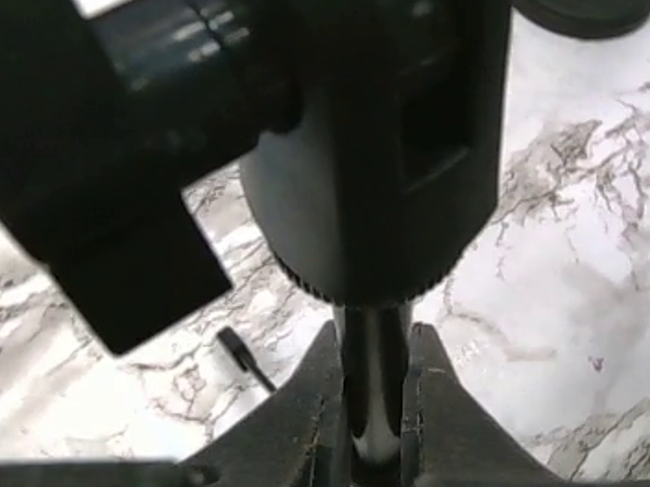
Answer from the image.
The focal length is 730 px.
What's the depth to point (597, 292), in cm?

35.6 cm.

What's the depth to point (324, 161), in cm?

7.2 cm.

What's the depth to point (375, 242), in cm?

8.0 cm.

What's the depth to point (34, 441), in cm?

31.9 cm.

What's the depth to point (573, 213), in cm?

38.0 cm.

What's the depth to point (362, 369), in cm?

11.8 cm.

